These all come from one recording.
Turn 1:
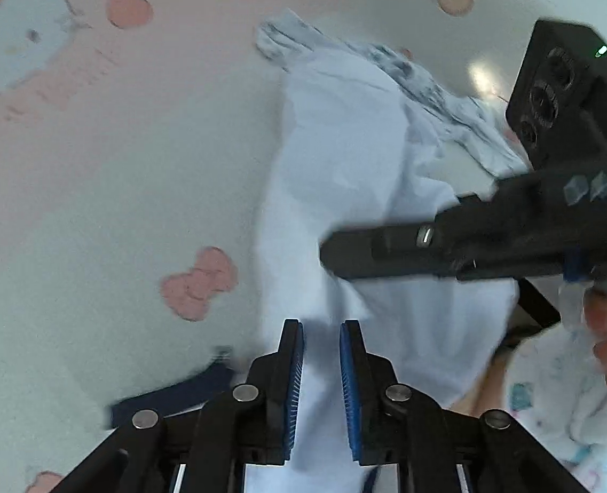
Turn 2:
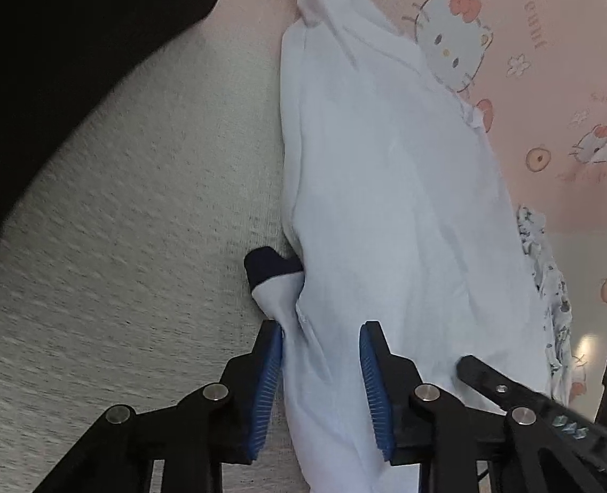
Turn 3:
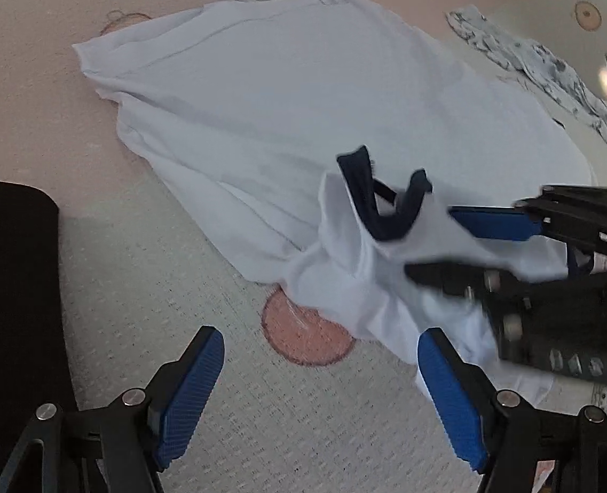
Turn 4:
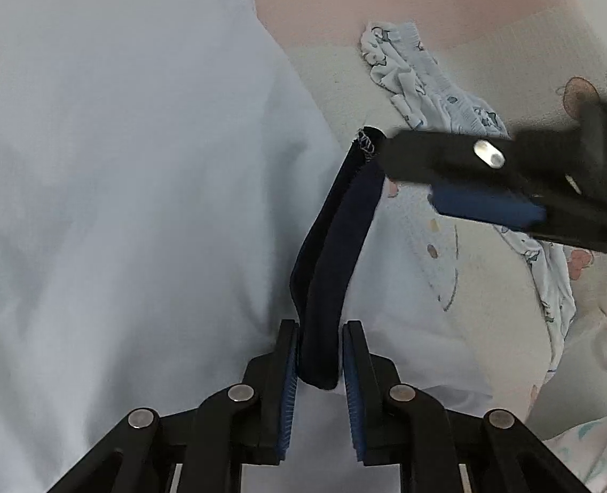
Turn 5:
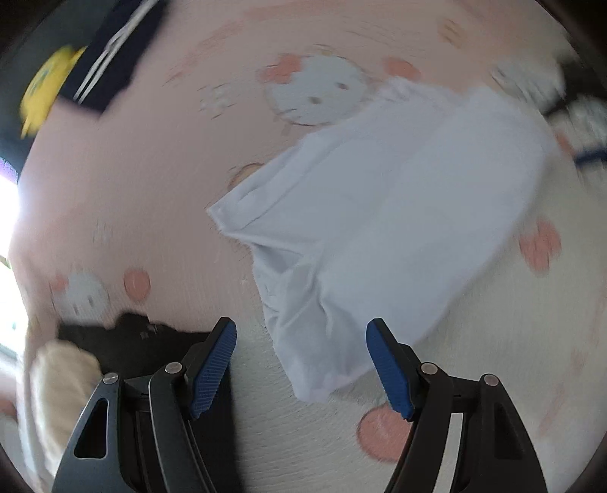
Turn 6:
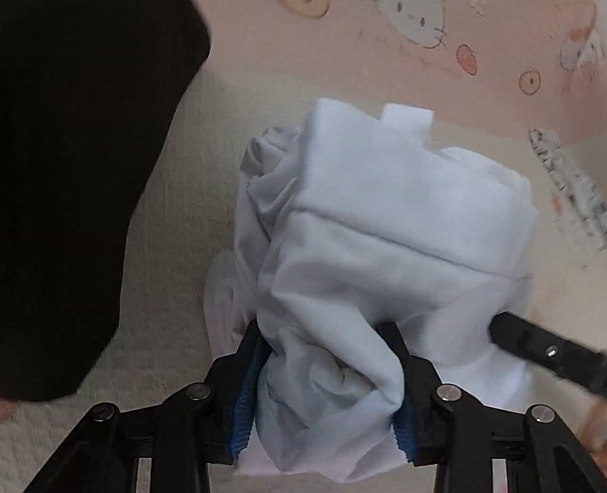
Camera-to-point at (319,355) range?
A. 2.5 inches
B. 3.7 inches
B. 3.7 inches
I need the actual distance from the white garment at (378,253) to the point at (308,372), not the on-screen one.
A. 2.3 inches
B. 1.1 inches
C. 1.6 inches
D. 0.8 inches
C. 1.6 inches
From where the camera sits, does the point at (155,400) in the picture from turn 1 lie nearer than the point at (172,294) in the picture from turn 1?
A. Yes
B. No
A. Yes
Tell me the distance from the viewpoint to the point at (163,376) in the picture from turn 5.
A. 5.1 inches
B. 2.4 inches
B. 2.4 inches
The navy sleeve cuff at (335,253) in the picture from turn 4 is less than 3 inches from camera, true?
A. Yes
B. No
B. No
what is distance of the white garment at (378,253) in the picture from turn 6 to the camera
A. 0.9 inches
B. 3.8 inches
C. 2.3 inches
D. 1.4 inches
B. 3.8 inches
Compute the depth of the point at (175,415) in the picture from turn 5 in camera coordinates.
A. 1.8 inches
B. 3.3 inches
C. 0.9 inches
A. 1.8 inches
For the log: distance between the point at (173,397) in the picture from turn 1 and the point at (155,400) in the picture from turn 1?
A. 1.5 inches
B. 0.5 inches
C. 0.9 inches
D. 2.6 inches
B. 0.5 inches
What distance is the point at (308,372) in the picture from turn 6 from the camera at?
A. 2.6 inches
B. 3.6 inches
B. 3.6 inches
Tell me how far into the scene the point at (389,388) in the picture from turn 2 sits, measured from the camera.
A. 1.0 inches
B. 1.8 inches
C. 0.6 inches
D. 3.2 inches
D. 3.2 inches
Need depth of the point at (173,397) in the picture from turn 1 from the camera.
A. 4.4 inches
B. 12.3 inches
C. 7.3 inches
C. 7.3 inches
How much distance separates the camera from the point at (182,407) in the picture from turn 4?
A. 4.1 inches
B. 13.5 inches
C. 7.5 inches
A. 4.1 inches
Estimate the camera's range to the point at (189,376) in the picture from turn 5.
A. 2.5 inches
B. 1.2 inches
A. 2.5 inches
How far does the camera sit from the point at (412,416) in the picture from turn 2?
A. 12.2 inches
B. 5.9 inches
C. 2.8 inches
C. 2.8 inches
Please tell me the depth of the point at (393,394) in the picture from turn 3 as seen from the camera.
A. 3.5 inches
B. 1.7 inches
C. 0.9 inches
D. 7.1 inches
D. 7.1 inches
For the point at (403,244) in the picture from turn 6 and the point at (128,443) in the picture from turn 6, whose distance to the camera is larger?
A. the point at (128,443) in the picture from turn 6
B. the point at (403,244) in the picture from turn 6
B. the point at (403,244) in the picture from turn 6
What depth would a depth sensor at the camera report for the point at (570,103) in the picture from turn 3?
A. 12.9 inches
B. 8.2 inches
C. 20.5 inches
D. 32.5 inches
A. 12.9 inches
